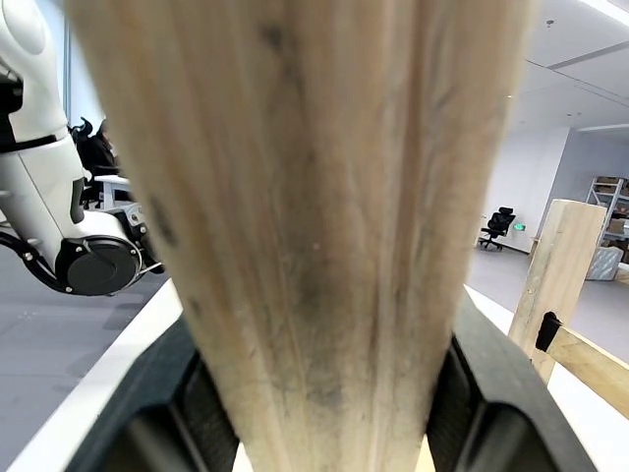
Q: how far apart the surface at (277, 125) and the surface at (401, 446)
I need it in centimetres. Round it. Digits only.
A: 7
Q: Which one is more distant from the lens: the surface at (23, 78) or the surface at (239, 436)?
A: surface at (23, 78)
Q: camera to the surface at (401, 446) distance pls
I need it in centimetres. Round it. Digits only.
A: 7
